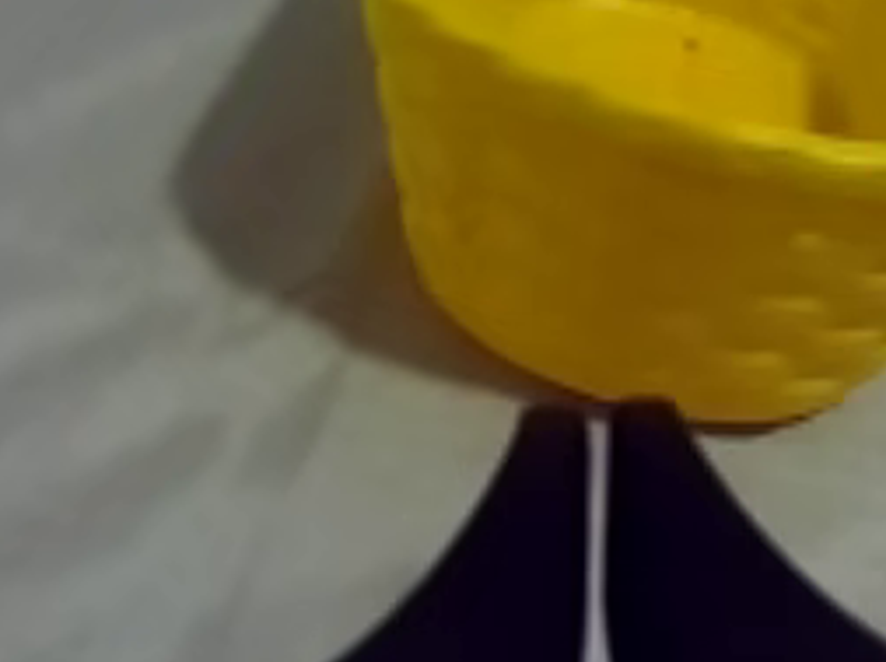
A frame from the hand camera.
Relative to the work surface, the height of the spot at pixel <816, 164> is 10.8 cm.
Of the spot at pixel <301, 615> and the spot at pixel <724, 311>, the spot at pixel <724, 311> is higher.
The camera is 28.2 cm above the work surface.
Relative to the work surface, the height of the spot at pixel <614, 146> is 9.8 cm.
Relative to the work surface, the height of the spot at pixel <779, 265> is 7.5 cm.
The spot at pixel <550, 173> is 8.2 cm above the work surface.
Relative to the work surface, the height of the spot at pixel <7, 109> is 0.0 cm.
